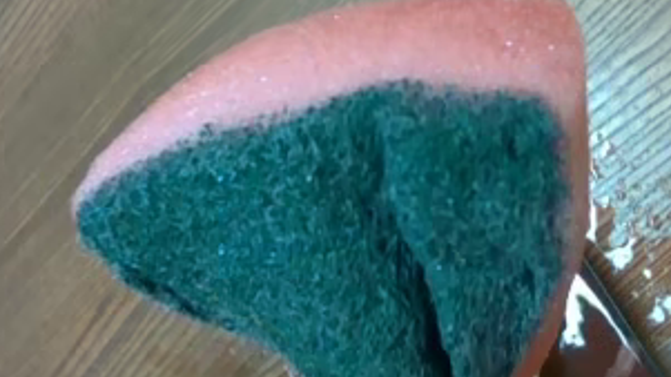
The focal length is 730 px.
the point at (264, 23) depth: 51.9 cm.
